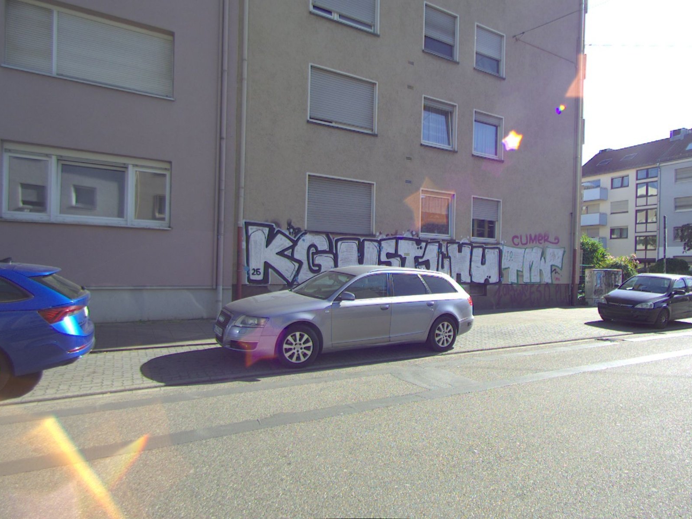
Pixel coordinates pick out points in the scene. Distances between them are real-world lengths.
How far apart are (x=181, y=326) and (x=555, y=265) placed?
44.2 ft

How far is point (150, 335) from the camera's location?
25.7ft

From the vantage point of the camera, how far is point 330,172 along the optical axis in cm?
1146

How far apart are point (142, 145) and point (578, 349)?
9688mm

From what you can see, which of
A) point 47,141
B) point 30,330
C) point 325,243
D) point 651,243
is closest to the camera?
point 30,330

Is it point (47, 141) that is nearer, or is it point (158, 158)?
point (47, 141)

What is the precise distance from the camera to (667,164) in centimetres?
4186

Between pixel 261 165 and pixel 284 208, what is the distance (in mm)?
1140

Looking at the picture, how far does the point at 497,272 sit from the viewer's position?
14.4m

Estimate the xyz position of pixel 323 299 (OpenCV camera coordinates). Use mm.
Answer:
(-338, 593, 6538)

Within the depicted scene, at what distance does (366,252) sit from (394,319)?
5.00 m

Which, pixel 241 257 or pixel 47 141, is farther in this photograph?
pixel 241 257

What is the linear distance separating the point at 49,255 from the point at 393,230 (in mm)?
8177

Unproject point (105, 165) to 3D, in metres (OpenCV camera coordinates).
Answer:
(-5.15, -1.94, 9.43)

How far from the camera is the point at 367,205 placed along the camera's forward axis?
12179 mm

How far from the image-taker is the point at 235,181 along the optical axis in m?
10.3

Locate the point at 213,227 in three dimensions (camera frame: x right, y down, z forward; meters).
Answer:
(-3.05, -0.71, 10.00)

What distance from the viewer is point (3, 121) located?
27.3 feet

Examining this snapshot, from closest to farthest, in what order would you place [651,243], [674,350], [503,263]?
[674,350]
[503,263]
[651,243]

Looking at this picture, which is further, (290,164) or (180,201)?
(290,164)

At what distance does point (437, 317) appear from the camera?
7.61 metres

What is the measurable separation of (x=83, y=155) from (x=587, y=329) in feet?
39.2

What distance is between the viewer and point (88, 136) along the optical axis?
8.92 meters
